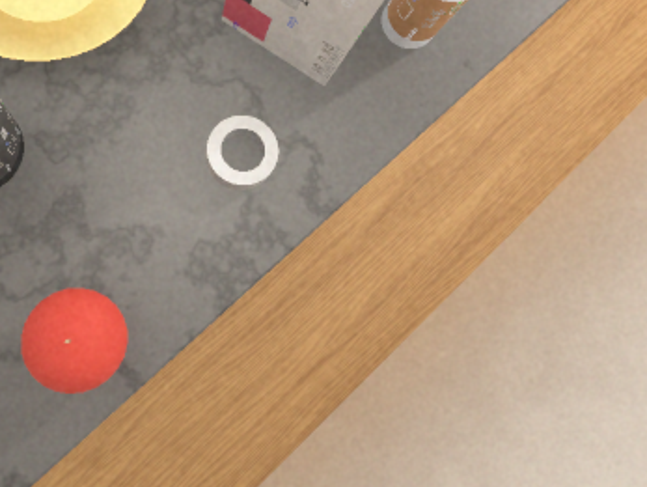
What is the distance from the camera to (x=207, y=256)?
0.485 metres

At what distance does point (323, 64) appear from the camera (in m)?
0.487

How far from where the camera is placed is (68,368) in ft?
1.317

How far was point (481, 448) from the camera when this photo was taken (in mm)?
751

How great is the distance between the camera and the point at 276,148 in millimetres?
486

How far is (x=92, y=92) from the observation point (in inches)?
18.82

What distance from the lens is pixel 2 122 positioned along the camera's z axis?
0.397 m

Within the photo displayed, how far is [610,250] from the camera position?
93.7 cm

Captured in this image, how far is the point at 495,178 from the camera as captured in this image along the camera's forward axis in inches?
54.08
